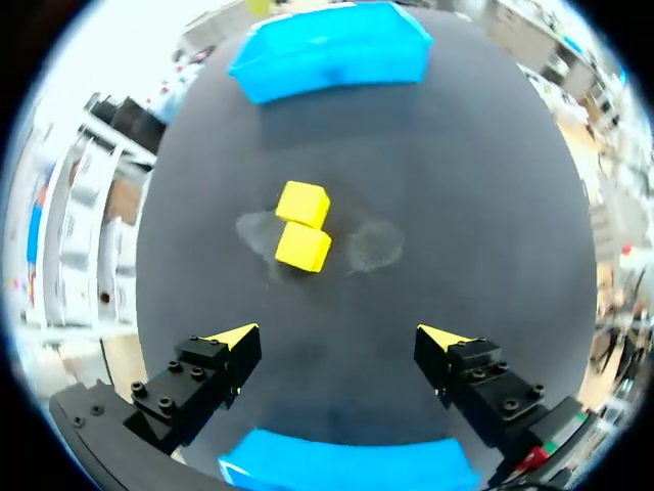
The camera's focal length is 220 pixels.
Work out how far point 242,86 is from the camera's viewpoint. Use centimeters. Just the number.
18.5

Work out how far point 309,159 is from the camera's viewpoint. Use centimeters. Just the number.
20.0

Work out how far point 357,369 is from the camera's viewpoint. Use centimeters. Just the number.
16.3

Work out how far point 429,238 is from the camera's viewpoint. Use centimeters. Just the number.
17.1

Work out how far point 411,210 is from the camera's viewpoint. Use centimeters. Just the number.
17.7

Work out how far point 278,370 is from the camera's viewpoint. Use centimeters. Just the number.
17.3

